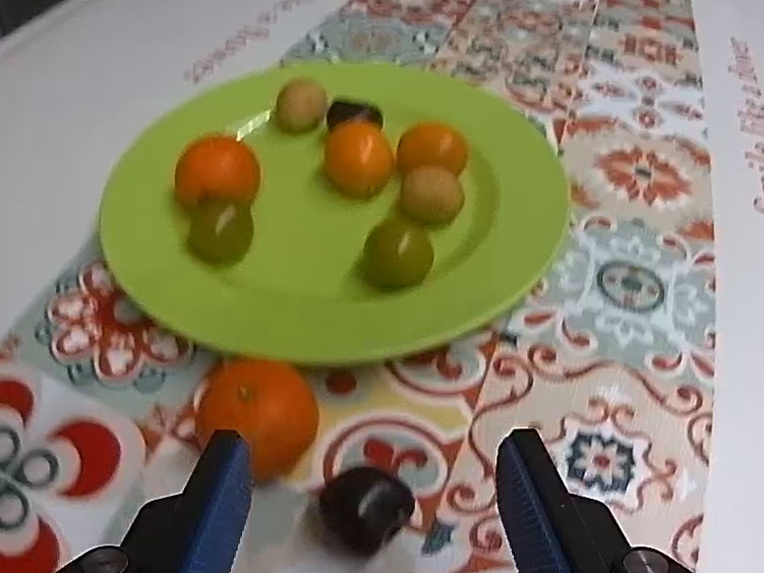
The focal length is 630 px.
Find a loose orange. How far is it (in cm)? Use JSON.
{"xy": [259, 415], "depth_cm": 18.6}
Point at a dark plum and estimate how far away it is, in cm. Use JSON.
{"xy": [363, 509], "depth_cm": 17.5}
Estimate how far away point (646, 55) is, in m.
0.431
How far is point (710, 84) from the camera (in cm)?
40.3
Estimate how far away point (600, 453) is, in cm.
20.7
